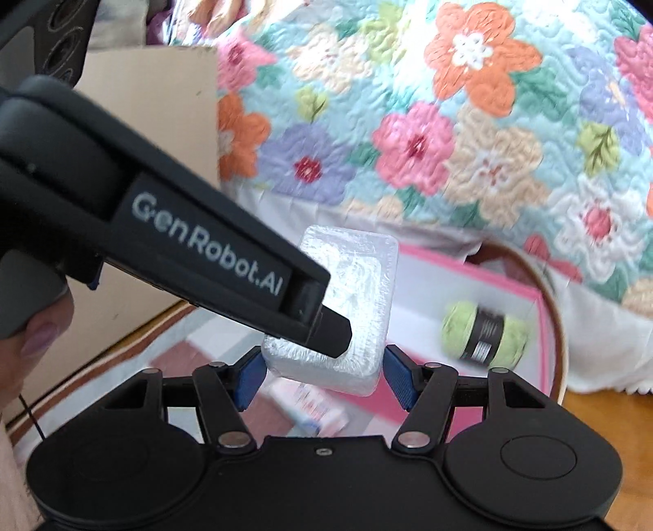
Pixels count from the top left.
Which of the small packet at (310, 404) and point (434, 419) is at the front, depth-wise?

point (434, 419)

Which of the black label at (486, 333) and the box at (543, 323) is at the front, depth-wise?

the box

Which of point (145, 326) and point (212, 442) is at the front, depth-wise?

point (212, 442)

